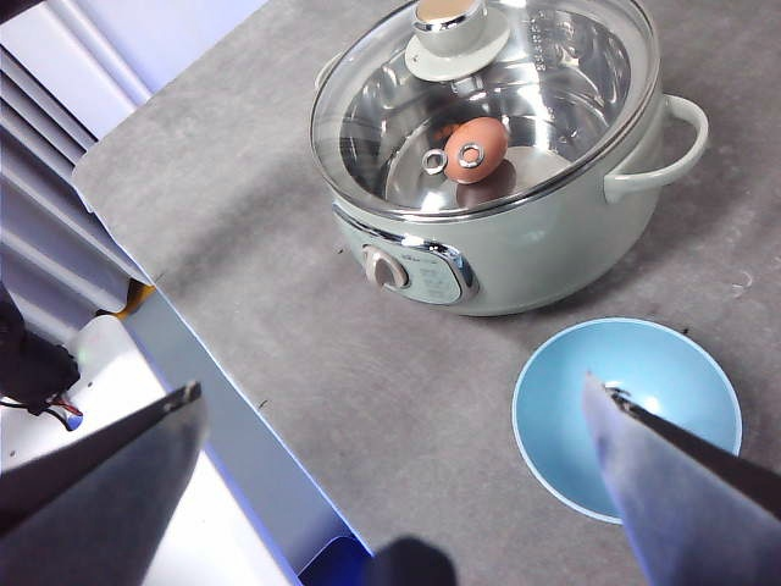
Assuming grippers parked at each side edge of the image and the closer one picks things up, will the left gripper pick up the lid?
No
Is the pixel column number of the lid lower than that of the image's centre column?
No
